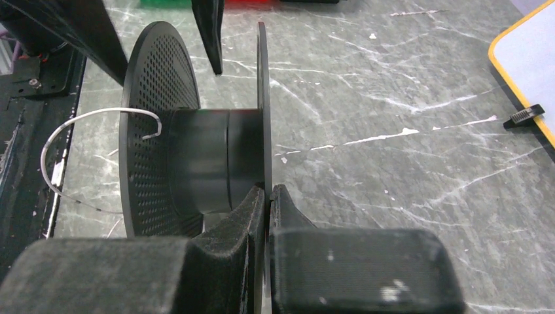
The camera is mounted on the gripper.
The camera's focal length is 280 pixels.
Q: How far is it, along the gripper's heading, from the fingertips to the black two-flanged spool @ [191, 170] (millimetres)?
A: Roughly 29 millimetres
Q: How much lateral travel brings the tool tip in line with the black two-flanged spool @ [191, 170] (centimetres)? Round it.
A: 5 centimetres left
